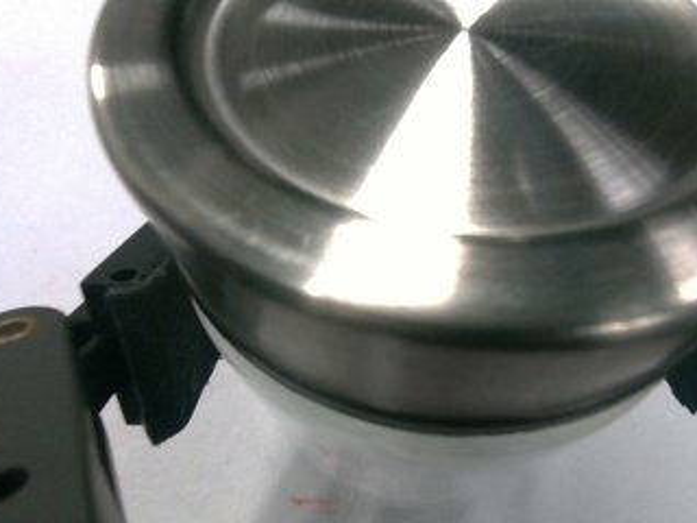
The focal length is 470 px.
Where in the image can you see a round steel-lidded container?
(454, 205)

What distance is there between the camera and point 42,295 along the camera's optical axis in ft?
0.591

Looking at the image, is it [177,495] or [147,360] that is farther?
[177,495]

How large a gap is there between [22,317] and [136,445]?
0.089 metres

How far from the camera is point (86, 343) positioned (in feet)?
0.255

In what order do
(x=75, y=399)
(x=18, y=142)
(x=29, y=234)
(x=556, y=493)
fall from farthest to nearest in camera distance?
(x=18, y=142) > (x=29, y=234) > (x=556, y=493) > (x=75, y=399)

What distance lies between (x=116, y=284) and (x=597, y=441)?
0.457ft

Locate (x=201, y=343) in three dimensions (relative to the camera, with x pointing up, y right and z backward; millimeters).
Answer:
(-15, -27, -90)

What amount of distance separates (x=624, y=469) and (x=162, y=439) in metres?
0.129

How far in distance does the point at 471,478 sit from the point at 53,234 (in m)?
0.178

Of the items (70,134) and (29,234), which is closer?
(29,234)

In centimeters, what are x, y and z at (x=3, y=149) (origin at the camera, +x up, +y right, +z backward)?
(5.0, -15.2, -22.3)

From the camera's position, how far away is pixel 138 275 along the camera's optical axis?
0.079 meters

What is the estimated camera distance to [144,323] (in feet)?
0.252

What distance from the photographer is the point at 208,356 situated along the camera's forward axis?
93 mm

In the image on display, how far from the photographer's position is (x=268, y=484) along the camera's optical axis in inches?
5.50

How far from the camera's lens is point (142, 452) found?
148 mm

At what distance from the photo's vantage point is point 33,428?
57mm
